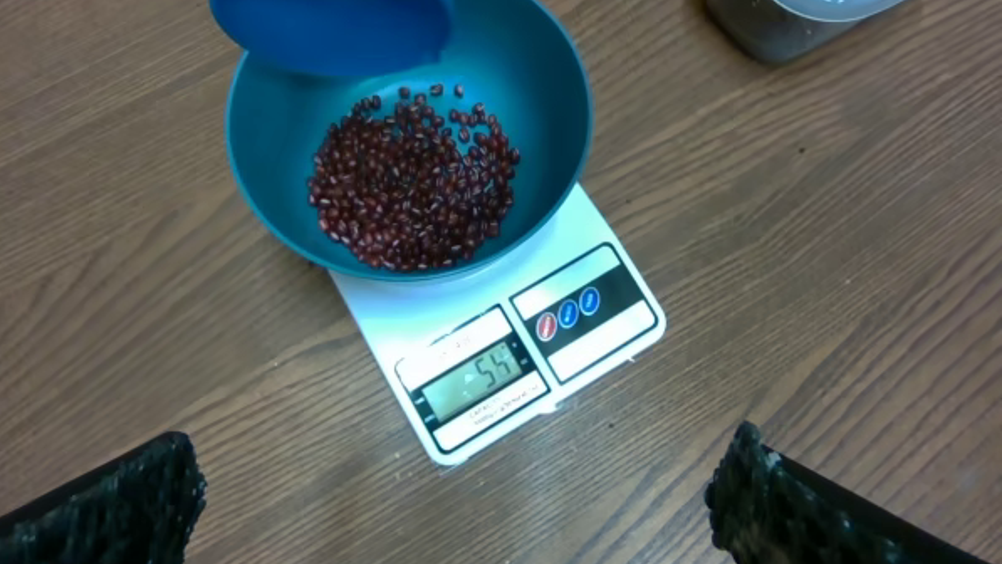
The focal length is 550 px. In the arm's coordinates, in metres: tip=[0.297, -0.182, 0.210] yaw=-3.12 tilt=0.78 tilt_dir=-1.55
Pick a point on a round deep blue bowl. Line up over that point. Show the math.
Round deep blue bowl: pixel (536, 89)
Where the gripper would land: (465, 456)
Error right in the picture ≈ 0.036 m
Error up in the picture ≈ 0.184 m
Picture right, in the arm's axes = (cos(yaw), sin(yaw)) = (cos(-3.12), sin(-3.12)) = (-1.000, -0.022)
Picture up, in the arm's axes = (-sin(yaw), cos(yaw)) = (0.022, -1.000)
Move = error right × picture right + error up × picture up = 0.036 × (-1.000, -0.022) + 0.184 × (0.022, -1.000) = (-0.032, -0.185) m
Goal = tip + move = (0.297, -0.182) + (-0.032, -0.185) = (0.265, -0.367) m
Distance to move = √((-0.032)² + (-0.185)²) = 0.188 m
Lined up before the move (within 0.02 m)? 0.188 ≥ 0.02, so no
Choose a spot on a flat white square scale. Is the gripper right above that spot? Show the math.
Flat white square scale: pixel (482, 371)
Where the gripper would land: (465, 456)
Error right in the picture ≈ 0.009 m
Error up in the picture ≈ 0.044 m
Picture right, in the arm's axes = (cos(yaw), sin(yaw)) = (cos(-3.12), sin(-3.12)) = (-1.000, -0.022)
Picture up, in the arm's axes = (-sin(yaw), cos(yaw)) = (0.022, -1.000)
Move = error right × picture right + error up × picture up = 0.009 × (-1.000, -0.022) + 0.044 × (0.022, -1.000) = (-0.008, -0.044) m
Goal = tip + move = (0.297, -0.182) + (-0.008, -0.044) = (0.289, -0.226) m
Distance to move = √((-0.008)² + (-0.044)²) = 0.045 m
Lined up (within 0.02 m)? 0.045 ≥ 0.02, so no
